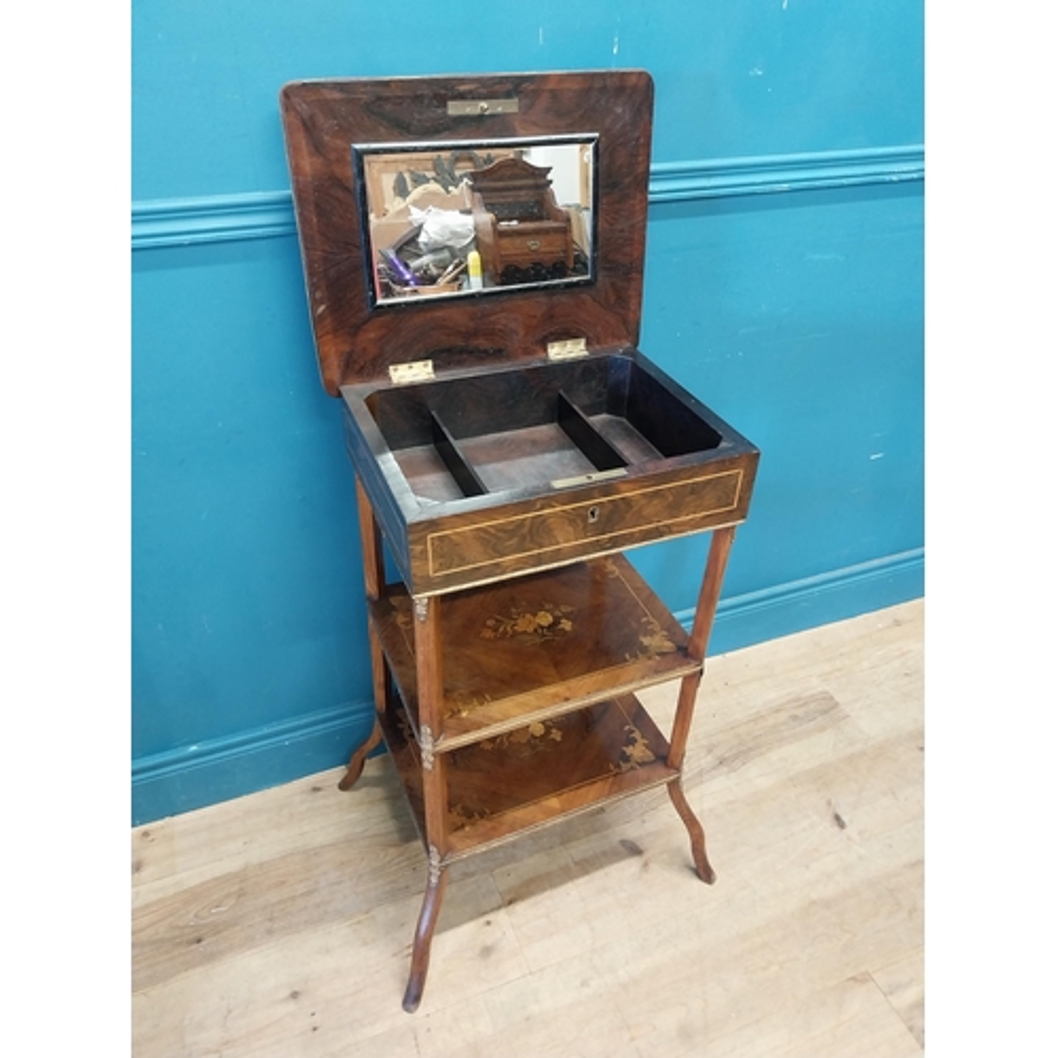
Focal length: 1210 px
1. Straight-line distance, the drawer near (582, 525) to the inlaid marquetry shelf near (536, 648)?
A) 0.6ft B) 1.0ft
B)
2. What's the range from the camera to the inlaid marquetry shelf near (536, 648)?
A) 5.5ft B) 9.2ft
A)
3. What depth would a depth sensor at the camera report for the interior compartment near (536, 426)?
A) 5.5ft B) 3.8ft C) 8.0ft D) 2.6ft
A)
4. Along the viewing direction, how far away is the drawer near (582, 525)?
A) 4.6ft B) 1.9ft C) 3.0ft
A)
